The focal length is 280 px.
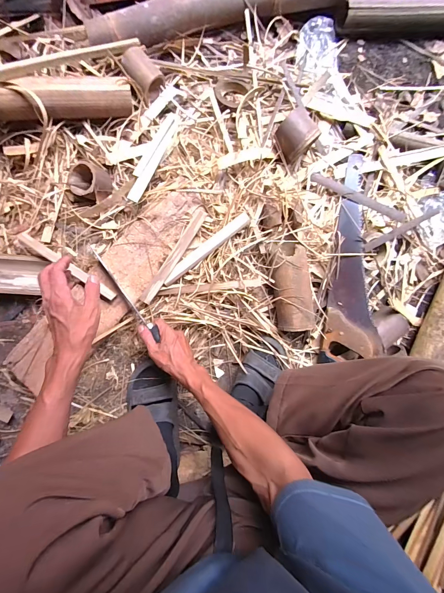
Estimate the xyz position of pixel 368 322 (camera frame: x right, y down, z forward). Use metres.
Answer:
(0.332, 0.058, 0.639)

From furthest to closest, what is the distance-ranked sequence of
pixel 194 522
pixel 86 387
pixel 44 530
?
pixel 86 387 > pixel 194 522 > pixel 44 530

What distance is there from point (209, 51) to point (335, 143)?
0.378m

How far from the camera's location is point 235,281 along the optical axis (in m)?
0.621

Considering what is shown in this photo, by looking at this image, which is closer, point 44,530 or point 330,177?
point 44,530

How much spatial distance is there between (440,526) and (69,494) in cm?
66.1

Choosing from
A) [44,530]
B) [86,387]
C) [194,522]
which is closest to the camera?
[44,530]

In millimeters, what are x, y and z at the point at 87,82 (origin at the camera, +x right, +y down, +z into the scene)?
(-287, -457, 603)

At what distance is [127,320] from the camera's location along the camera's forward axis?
615 millimetres

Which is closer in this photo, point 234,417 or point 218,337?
point 234,417

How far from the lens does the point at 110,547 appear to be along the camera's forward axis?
0.743ft

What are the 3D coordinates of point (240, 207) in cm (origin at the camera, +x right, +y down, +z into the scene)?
(4.1, -19.8, 62.9)

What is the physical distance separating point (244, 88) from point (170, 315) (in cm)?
56.3

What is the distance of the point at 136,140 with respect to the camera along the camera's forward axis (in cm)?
65.4

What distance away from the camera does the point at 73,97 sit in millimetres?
586

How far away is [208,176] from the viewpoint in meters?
0.636

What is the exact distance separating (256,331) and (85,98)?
62.4 centimetres

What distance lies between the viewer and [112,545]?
0.752 feet

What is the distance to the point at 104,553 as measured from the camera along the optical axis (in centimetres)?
21.7

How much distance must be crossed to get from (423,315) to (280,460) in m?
0.580

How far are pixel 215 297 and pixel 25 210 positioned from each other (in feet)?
1.544

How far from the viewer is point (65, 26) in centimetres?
66.0

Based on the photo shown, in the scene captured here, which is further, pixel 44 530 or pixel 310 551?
pixel 310 551
